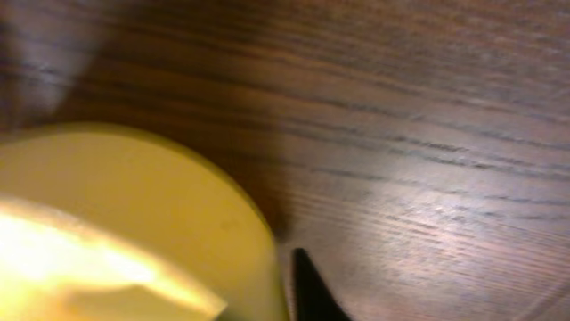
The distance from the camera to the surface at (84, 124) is 8.2 centimetres.
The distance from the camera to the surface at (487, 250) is 10.1 centimetres.
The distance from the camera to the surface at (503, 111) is 7.6 centimetres.
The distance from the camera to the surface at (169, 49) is 7.1 centimetres.
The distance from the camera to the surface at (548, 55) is 6.9 centimetres.
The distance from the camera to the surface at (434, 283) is 11.1 centimetres.
